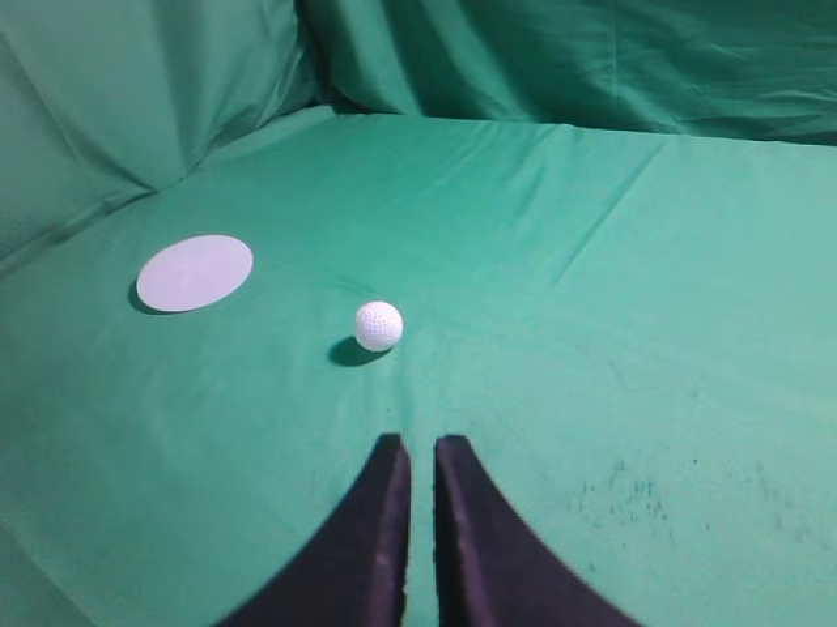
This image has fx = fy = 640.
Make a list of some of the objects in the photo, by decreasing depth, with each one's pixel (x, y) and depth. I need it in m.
white round disc: [194, 273]; 0.681 m
white golf ball: [379, 325]; 0.499 m

